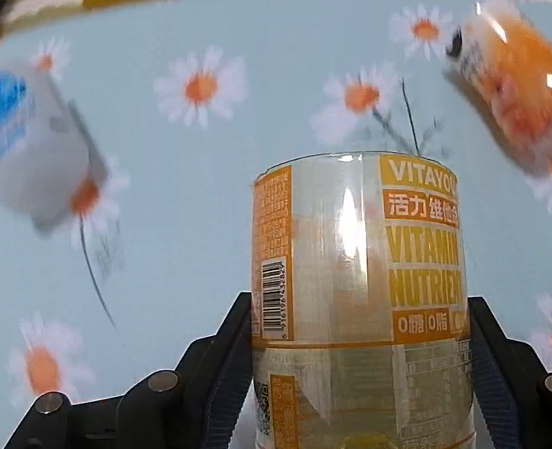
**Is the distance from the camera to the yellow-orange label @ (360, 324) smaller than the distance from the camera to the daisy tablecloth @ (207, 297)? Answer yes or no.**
Yes

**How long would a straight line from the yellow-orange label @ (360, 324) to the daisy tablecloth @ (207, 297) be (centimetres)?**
My estimate is 13.0 cm.

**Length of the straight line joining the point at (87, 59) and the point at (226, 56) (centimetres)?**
Close to 11.1 cm.

